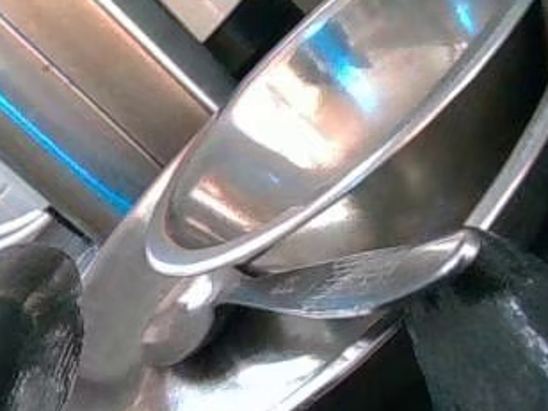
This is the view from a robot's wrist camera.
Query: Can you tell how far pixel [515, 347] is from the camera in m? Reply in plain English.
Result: I'd estimate 0.069 m.
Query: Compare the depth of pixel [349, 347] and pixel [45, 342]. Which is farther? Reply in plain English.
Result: pixel [349, 347]
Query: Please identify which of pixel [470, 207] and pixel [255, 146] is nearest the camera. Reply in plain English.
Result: It looks like pixel [470, 207] is nearer.
